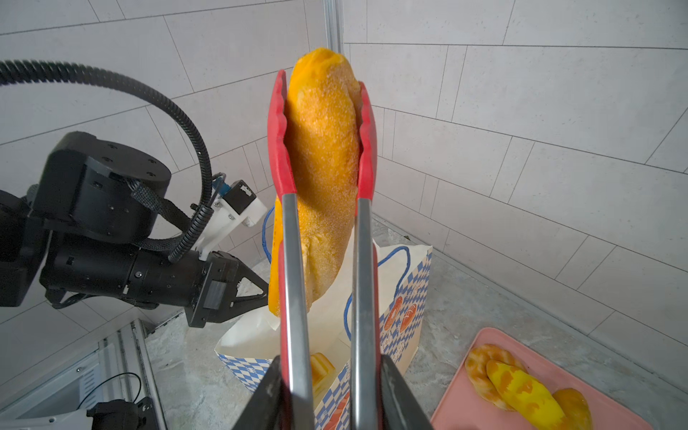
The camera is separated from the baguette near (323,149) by 11.3 centimeters.
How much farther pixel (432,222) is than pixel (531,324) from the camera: 17.6 centimeters.
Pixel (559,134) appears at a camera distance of 41.0 centimeters.
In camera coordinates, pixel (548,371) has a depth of 45.7 centimeters.
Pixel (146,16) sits 42.9 centimeters from the camera.
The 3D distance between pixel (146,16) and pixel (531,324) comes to 94.6 centimeters.
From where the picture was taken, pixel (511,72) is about 42.1 centimeters away.
